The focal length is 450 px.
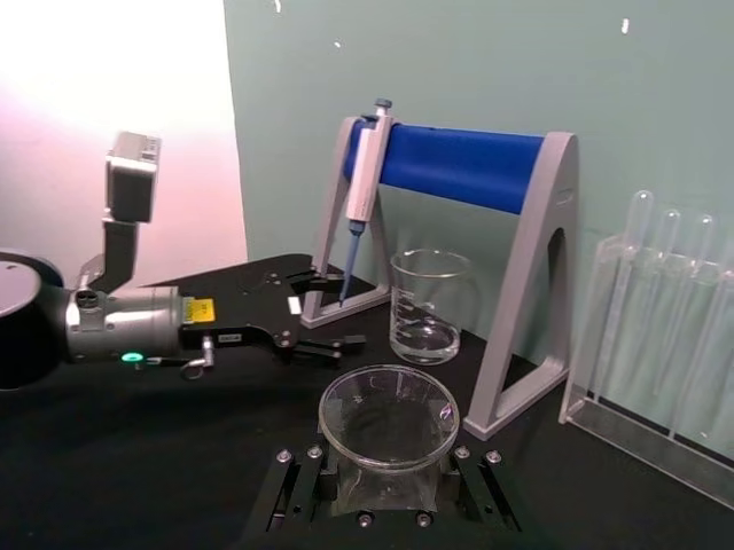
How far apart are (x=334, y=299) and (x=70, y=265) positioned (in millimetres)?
607

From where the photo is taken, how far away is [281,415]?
446 mm

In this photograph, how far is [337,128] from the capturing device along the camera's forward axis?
0.727 m

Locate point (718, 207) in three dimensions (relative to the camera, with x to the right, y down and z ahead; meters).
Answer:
(0.288, -0.055, 0.364)

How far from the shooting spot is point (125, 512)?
34.0cm

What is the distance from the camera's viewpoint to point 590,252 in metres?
0.457

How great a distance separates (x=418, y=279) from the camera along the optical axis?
48.7 centimetres

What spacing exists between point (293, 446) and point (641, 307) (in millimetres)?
348

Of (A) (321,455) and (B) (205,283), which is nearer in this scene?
(A) (321,455)

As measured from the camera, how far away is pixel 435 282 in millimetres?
486

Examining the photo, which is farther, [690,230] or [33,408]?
[33,408]

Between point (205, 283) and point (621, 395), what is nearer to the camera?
point (621, 395)

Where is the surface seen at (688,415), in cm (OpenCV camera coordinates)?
(30.2, 13.1, 41.6)

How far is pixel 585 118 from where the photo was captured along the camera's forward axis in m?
0.428

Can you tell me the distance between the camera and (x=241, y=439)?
41.4 centimetres

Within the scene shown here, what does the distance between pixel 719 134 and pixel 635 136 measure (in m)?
0.061

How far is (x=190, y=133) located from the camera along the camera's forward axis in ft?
3.184

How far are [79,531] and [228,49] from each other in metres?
0.921

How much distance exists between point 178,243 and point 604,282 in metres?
0.904

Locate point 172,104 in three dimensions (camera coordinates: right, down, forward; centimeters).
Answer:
(-39.7, -35.5, 93.1)

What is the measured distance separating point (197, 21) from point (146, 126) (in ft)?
0.780

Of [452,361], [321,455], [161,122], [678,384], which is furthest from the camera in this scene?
[161,122]

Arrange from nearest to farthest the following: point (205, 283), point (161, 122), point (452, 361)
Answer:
point (452, 361) < point (205, 283) < point (161, 122)
